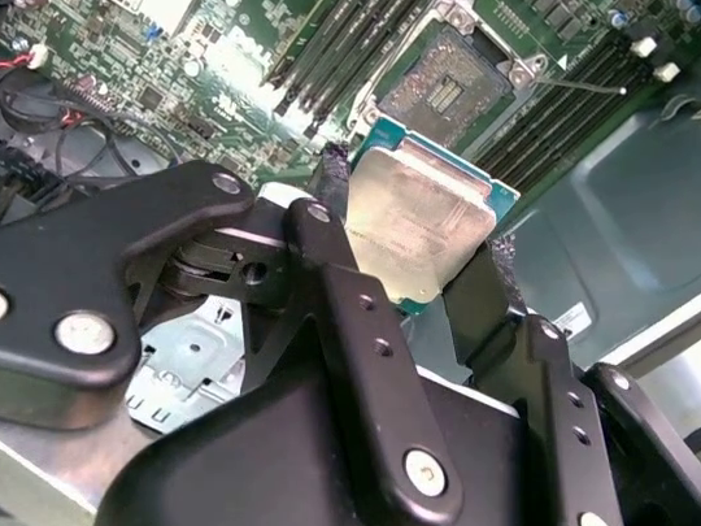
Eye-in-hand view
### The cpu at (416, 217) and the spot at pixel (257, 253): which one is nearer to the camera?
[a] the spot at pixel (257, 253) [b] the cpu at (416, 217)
a

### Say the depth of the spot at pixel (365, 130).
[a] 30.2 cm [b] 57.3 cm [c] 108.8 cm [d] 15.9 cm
a

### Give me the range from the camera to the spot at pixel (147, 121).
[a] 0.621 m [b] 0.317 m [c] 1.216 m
b

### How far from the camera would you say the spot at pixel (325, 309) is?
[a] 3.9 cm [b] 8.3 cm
b

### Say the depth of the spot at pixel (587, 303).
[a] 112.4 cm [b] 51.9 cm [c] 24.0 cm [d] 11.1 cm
c

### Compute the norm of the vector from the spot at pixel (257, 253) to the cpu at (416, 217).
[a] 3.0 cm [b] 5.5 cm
b

